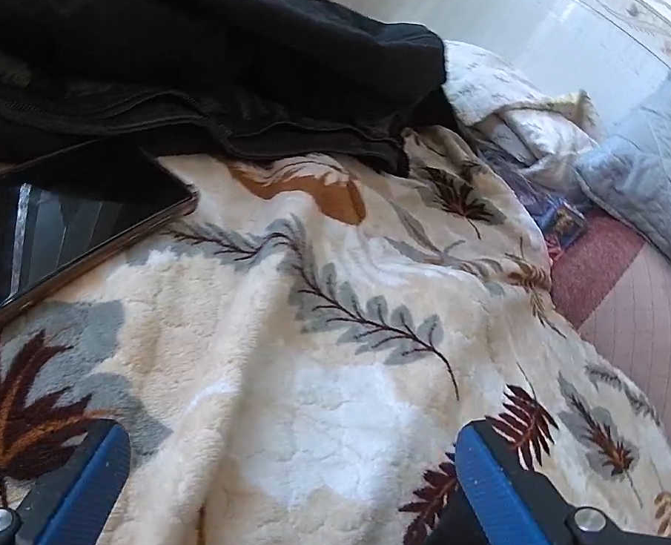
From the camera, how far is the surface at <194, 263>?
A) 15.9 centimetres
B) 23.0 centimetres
B) 23.0 centimetres
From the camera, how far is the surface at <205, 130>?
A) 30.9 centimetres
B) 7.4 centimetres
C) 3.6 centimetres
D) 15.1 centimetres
A) 30.9 centimetres
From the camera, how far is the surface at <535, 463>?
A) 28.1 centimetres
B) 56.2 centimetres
A) 28.1 centimetres
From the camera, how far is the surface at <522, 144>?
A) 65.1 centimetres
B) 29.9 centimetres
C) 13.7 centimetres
A) 65.1 centimetres
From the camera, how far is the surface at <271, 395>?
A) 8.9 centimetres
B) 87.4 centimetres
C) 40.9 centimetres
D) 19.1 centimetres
D) 19.1 centimetres
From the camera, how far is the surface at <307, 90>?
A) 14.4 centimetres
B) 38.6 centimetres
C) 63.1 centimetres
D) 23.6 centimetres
B) 38.6 centimetres
